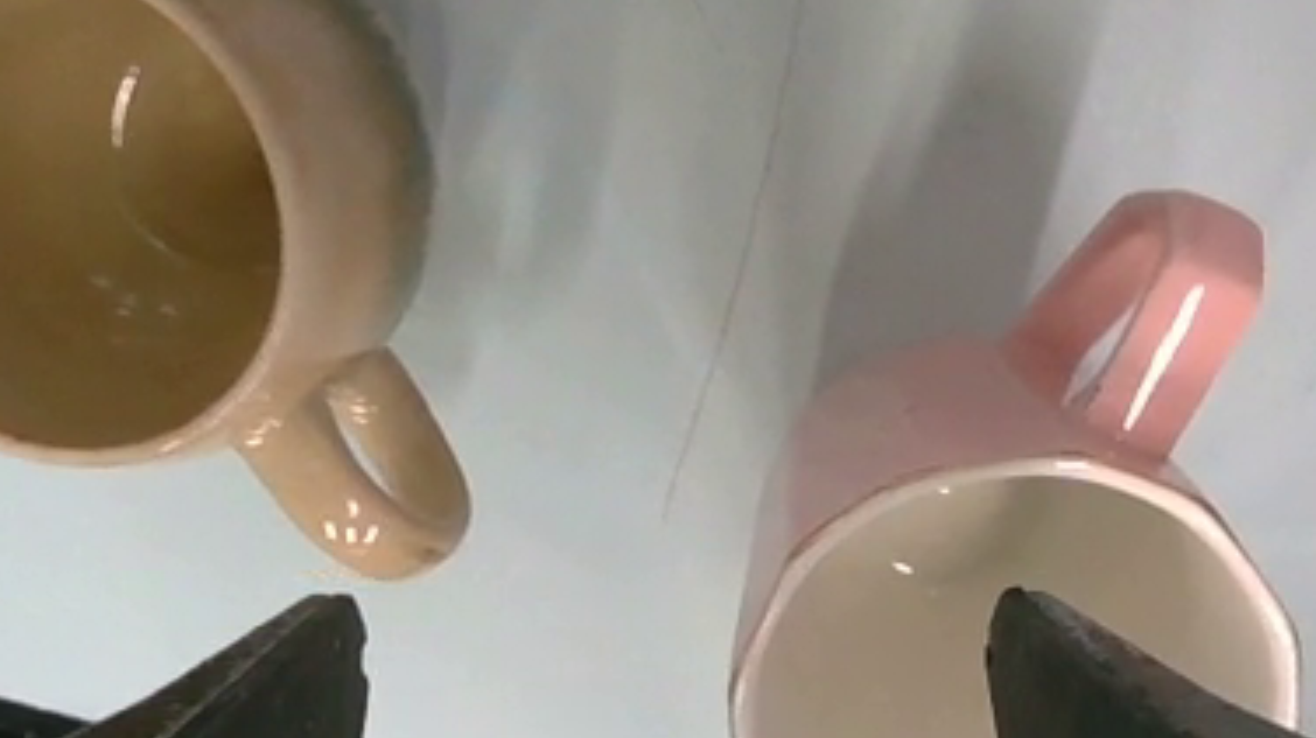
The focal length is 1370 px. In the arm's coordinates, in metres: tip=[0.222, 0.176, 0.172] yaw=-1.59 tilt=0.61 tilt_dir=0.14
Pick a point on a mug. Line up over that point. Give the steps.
Mug: at (103, 141)
Spot straight below the gripper: (764, 341)
Gap right in the image ~ -0.135 m
Gap up in the image ~ 0.045 m
Image right, in the arm's axes = (cos(yaw), sin(yaw)) = (cos(-1.59), sin(-1.59)) = (-0.019, -1.000)
Image up, in the arm's axes = (-sin(yaw), cos(yaw)) = (1.000, -0.019)
Move = gap right * image right + gap up * image up = -0.135 * (-0.019, -1.000) + 0.045 * (1.000, -0.019) = (0.048, 0.134) m
Goal = tip + move = (0.222, 0.176) + (0.048, 0.134) = (0.270, 0.310) m
Length of the move = sqrt(0.048**2 + 0.134**2) = 0.142 m
Already lined up (within 0.02 m)? 0.142 >= 0.02, so no
